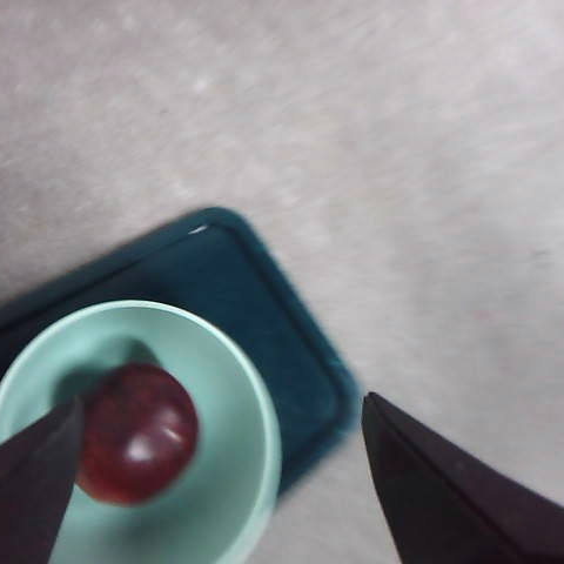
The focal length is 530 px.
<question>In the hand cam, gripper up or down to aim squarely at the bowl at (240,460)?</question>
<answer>down</answer>
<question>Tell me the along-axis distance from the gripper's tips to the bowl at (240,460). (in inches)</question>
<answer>~4.0 in</answer>
